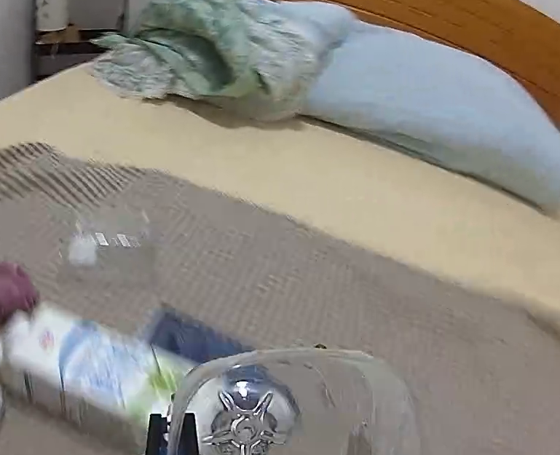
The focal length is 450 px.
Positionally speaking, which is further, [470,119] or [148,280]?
[470,119]

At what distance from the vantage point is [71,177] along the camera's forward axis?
684mm

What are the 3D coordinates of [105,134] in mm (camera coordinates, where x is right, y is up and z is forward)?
(-349, 205, 875)

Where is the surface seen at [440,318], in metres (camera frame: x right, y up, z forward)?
(0.257, -0.129, 0.666)

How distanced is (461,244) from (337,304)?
1.333 ft

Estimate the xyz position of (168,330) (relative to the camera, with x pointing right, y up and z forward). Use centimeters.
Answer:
(-10.8, -10.1, 42.2)

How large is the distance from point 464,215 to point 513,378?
0.469m

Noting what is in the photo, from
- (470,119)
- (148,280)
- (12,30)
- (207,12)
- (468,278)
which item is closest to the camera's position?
(148,280)

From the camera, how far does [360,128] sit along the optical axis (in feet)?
3.936

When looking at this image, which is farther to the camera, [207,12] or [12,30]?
[12,30]

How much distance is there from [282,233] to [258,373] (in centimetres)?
58.1

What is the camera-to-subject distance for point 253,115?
3.568 feet

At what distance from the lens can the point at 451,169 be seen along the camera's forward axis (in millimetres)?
1211

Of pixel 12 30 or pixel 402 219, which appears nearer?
pixel 402 219

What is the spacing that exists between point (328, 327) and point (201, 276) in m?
0.183

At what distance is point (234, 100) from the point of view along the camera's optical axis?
104.9cm

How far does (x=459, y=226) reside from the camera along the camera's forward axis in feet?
3.109

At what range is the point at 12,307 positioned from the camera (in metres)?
0.417

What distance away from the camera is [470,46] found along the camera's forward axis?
5.205 feet

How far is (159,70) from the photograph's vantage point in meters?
1.037

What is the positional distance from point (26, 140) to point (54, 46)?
105.4 centimetres

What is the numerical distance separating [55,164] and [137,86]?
0.426 meters

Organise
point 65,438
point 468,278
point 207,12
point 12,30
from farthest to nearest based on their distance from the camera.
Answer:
point 12,30 > point 207,12 > point 468,278 > point 65,438
